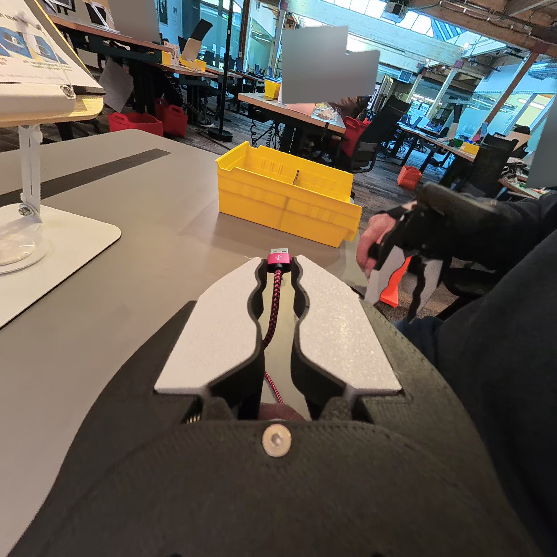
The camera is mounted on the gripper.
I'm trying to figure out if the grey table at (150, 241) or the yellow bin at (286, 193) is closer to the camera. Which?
The grey table sits closer.

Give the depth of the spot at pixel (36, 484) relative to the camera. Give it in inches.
It's about 6.3in away.

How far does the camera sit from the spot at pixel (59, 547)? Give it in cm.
3.7cm from the camera.

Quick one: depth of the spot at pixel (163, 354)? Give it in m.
It's roughly 0.072m from the lens.

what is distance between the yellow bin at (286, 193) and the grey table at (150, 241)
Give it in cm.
Roughly 24.8cm.

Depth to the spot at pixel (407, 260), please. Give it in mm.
The depth is 1451mm.

